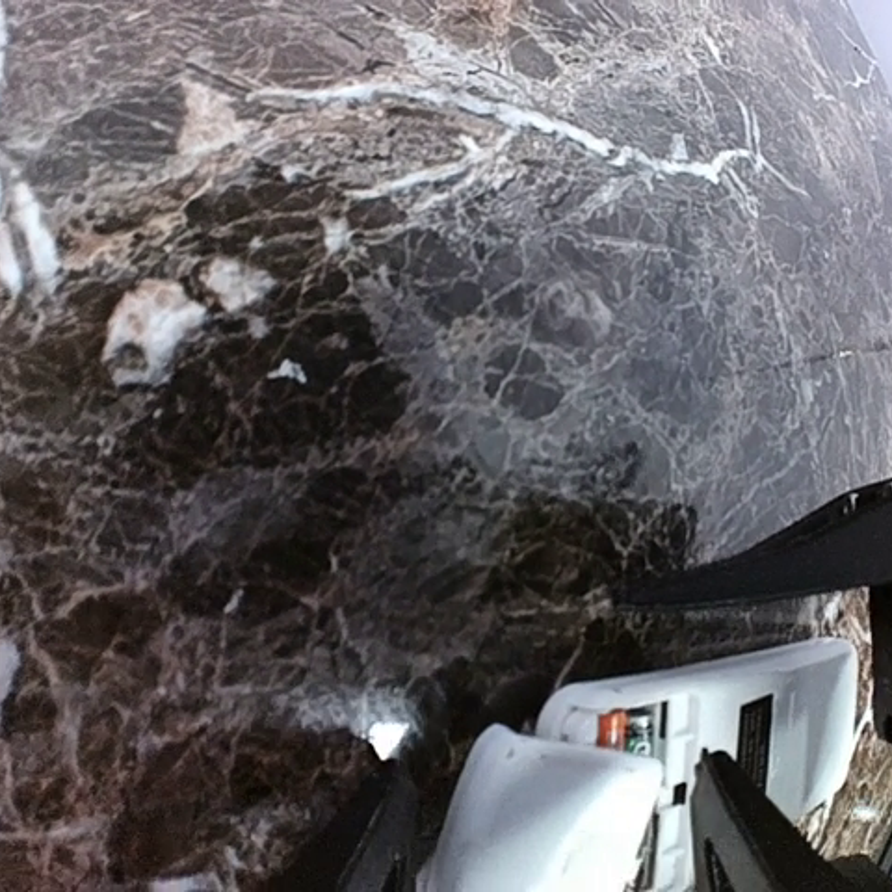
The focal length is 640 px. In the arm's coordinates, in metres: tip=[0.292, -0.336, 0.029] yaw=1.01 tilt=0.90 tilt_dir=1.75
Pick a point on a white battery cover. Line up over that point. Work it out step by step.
White battery cover: pixel (537, 818)
Where the gripper would land: (528, 775)
Error right in the image ≈ 0.000 m
Error up in the image ≈ -0.007 m
Image right, in the arm's axes = (cos(yaw), sin(yaw)) = (cos(1.01), sin(1.01)) = (0.532, 0.847)
Image up, in the arm's axes = (-sin(yaw), cos(yaw)) = (-0.847, 0.532)
Move = error right * image right + error up * image up = 0.000 * (0.532, 0.847) + (-0.007) * (-0.847, 0.532) = (0.006, -0.004) m
New position = tip + move = (0.292, -0.336) + (0.006, -0.004) = (0.298, -0.340) m
Distance to move = sqrt(0.006^2 + (-0.004)^2) = 0.007 m
Lined up already (within 0.02 m)? 0.007 < 0.02, so yes
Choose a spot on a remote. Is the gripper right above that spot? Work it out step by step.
Remote: pixel (779, 718)
Where the gripper would land: (528, 775)
Error right in the image ≈ 0.085 m
Error up in the image ≈ -0.011 m, ignoring height (the point only appears above the landing spot because of the viewpoint)
Image right, in the arm's axes = (cos(yaw), sin(yaw)) = (cos(1.01), sin(1.01)) = (0.532, 0.847)
Image up, in the arm's axes = (-sin(yaw), cos(yaw)) = (-0.847, 0.532)
Move = error right * image right + error up * image up = 0.085 * (0.532, 0.847) + (-0.011) * (-0.847, 0.532) = (0.055, 0.066) m
New position = tip + move = (0.292, -0.336) + (0.055, 0.066) = (0.347, -0.270) m
Distance to move = sqrt(0.055^2 + 0.066^2) = 0.086 m
Lined up (within 0.02 m)? 0.086 >= 0.02, so no
